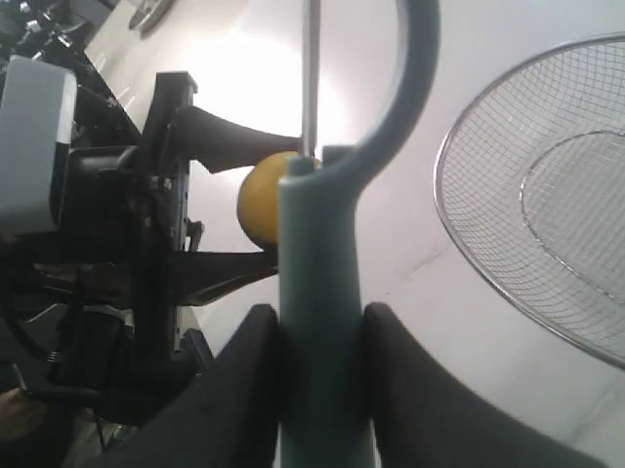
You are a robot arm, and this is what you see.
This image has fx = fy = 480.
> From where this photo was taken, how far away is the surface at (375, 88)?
approximately 62cm
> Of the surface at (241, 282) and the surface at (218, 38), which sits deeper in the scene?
the surface at (218, 38)
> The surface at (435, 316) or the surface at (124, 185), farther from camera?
the surface at (435, 316)
